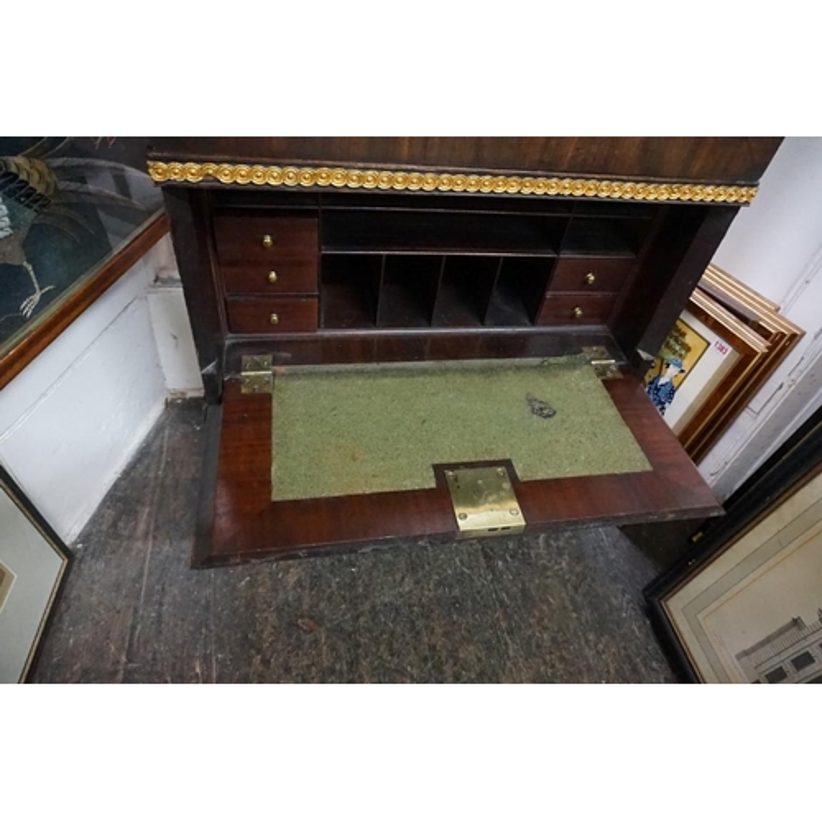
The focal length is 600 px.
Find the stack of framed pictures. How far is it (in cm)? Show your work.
Position in the image: (717, 359)
Edge pixels: (678, 436), (752, 290)
Size in the image = √((752 - 678)² + (436 - 290)²) = 164 px
Actual size ≈ 29.8 cm
Distance from the camera = focal length × actual size / size in the image = 600 × 29.8 / 164 = 109.0 cm
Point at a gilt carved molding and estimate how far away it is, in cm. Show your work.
Position in the image: (449, 181)
Edge pixels: (148, 171), (755, 191)
Size in the image = √((755 - 148)² + (191 - 171)²) = 607 px
Actual size ≈ 66.8 cm
Distance from the camera = focal length × actual size / size in the image = 600 × 66.8 / 607 = 66.0 cm
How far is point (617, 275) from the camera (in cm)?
89.6
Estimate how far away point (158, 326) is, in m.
1.317
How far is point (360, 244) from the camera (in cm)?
81.1
